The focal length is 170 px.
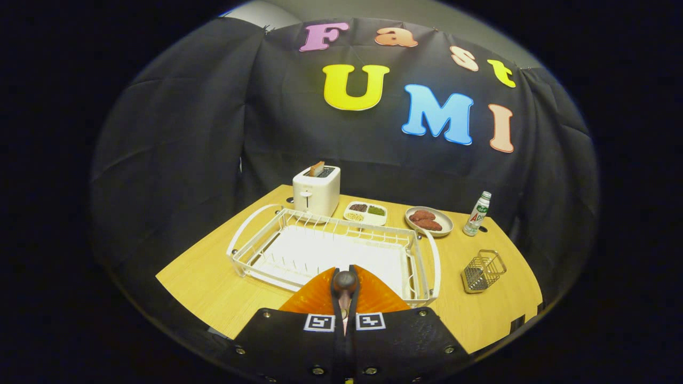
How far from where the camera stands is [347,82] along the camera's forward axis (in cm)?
66.6

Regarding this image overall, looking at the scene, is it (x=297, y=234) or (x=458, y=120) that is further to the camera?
(x=458, y=120)

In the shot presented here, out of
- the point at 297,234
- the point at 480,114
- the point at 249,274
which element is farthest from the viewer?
the point at 480,114

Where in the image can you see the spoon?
[344, 282]

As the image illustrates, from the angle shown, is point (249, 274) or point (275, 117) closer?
point (249, 274)

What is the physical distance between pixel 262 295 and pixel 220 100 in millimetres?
960

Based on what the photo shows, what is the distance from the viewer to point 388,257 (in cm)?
43.4

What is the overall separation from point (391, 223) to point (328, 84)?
79.1cm

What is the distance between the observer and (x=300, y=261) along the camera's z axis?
39.0cm

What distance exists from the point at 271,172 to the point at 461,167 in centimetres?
100.3

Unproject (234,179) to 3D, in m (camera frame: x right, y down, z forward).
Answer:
(-0.641, -0.129, 0.853)

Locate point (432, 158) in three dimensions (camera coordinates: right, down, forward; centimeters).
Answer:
(41.5, -22.3, 74.9)

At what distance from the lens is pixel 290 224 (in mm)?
533

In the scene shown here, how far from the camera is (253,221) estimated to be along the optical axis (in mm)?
528

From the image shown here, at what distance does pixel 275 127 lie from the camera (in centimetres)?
78.8

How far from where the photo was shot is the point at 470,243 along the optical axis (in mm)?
509

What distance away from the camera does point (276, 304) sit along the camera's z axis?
0.26m

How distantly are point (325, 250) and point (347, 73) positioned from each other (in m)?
0.89
